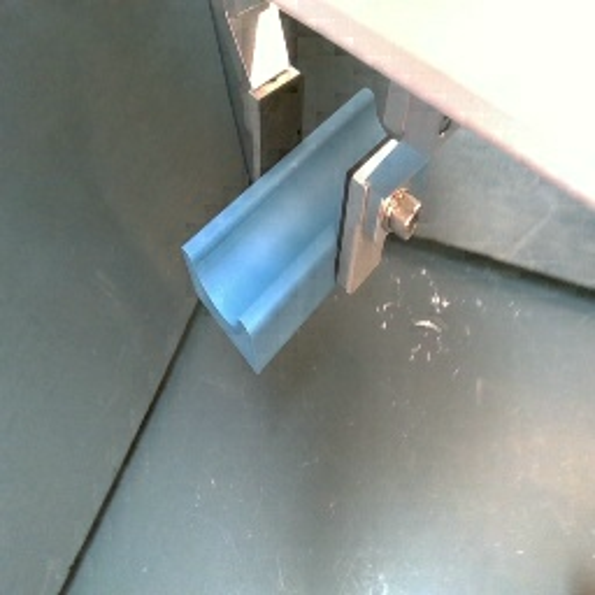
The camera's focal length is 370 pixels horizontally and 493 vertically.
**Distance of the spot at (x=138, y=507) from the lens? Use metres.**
The spot at (x=138, y=507) sits about 0.17 metres away.

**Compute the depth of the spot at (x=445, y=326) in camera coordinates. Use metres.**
Around 0.21 metres.

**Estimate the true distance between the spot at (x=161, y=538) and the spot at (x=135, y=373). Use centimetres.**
My estimate is 6 centimetres.

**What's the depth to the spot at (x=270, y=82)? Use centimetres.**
It's about 14 centimetres away.

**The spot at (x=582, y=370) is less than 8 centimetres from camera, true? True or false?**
False.

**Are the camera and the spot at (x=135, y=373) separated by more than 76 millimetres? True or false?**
True.

